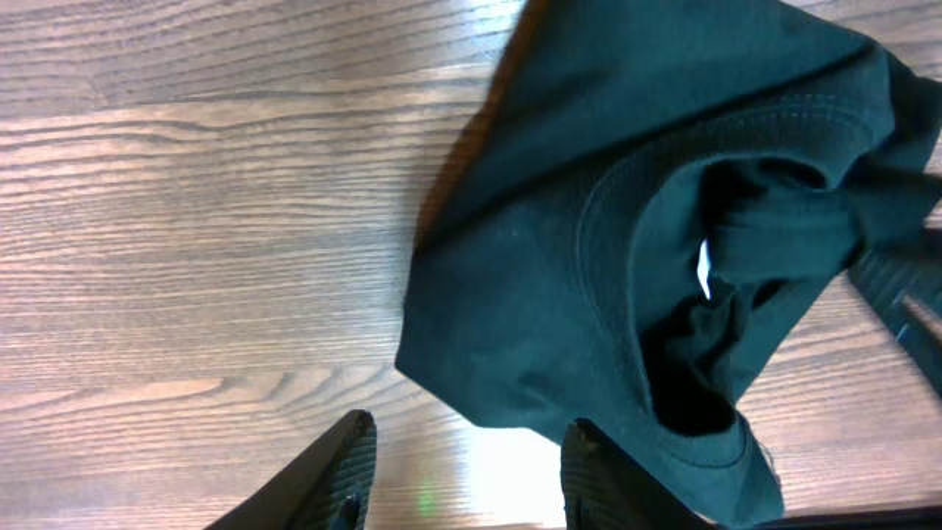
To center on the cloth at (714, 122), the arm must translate right.
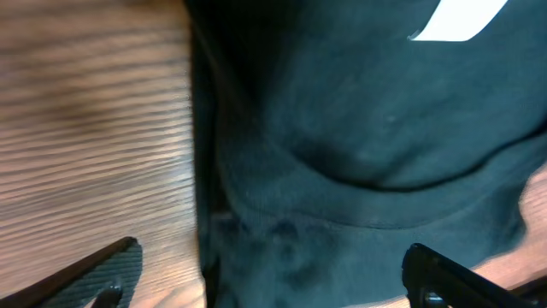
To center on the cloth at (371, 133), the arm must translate right.
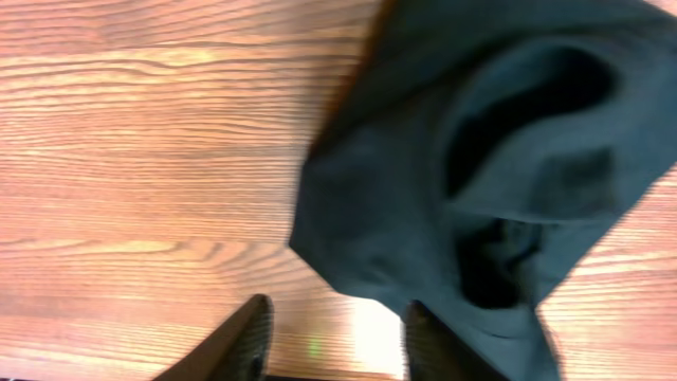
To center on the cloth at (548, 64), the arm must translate right.
